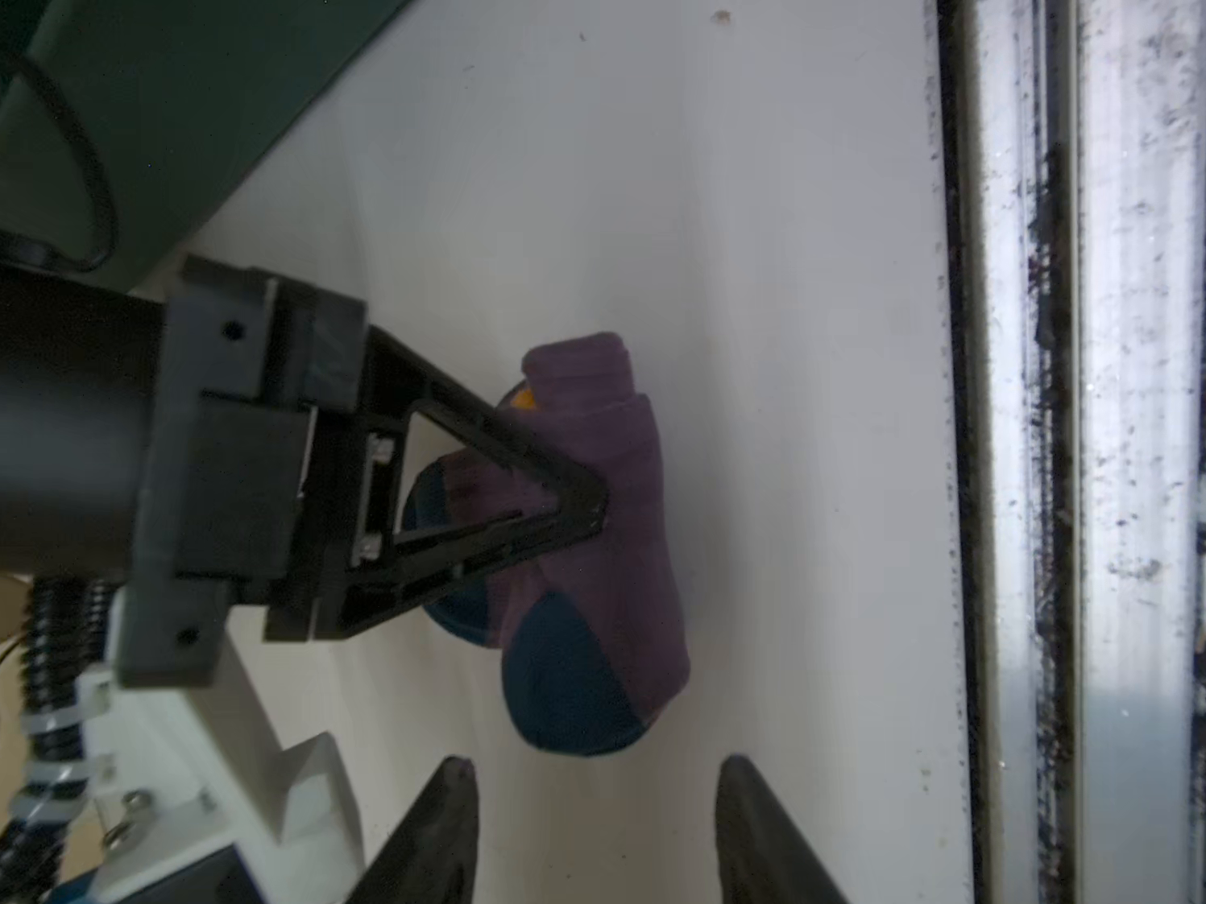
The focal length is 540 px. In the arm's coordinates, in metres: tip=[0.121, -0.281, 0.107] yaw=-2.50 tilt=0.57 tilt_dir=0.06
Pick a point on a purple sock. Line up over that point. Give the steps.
Purple sock: pixel (630, 501)
Where the gripper would land: (732, 600)
Offset right in the picture: about -0.028 m
Offset up in the picture: about 0.032 m
Picture right, in the arm's axes = (cos(yaw), sin(yaw)) = (cos(-2.50), sin(-2.50)) = (-0.801, -0.598)
Picture up, in the arm's axes = (-sin(yaw), cos(yaw)) = (0.598, -0.801)
Move = offset right * picture right + offset up * picture up = -0.028 * (-0.801, -0.598) + 0.032 * (0.598, -0.801) = (0.042, -0.009) m
Target = tip + move = (0.121, -0.281) + (0.042, -0.009) = (0.163, -0.290) m
Length of the move = sqrt(0.042^2 + (-0.009)^2) = 0.043 m
Lined up to begin with (within 0.02 m)? 0.043 >= 0.02, so no
